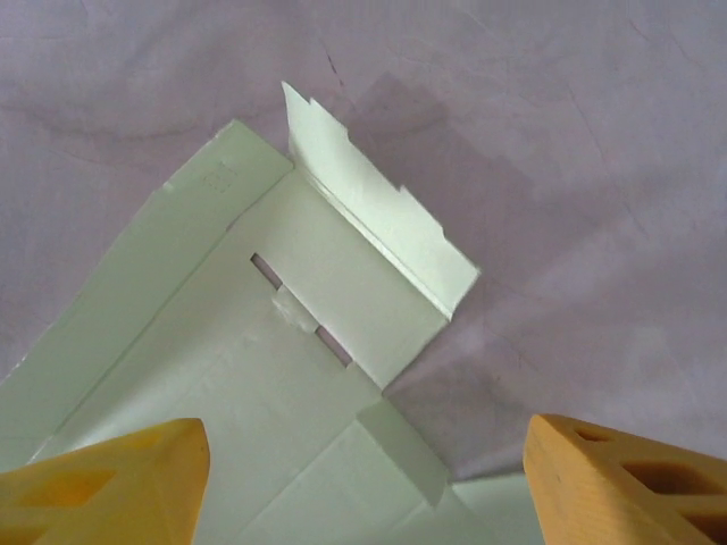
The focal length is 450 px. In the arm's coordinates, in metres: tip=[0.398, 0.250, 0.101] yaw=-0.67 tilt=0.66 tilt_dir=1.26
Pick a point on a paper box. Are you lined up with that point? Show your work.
Paper box: pixel (227, 375)
Spot straight below the gripper: (423, 395)
Error right in the picture ≈ -0.089 m
Error up in the picture ≈ 0.007 m
Picture right, in the arm's axes = (cos(yaw), sin(yaw)) = (cos(-0.67), sin(-0.67)) = (0.784, -0.621)
Picture up, in the arm's axes = (-sin(yaw), cos(yaw)) = (0.621, 0.784)
Move = error right × picture right + error up × picture up = -0.089 × (0.784, -0.621) + 0.007 × (0.621, 0.784) = (-0.065, 0.061) m
Goal = tip + move = (0.398, 0.250) + (-0.065, 0.061) = (0.333, 0.311) m
Length of the move = √((-0.065)² + 0.061²) = 0.089 m
Lined up (within 0.02 m)? 0.089 ≥ 0.02, so no
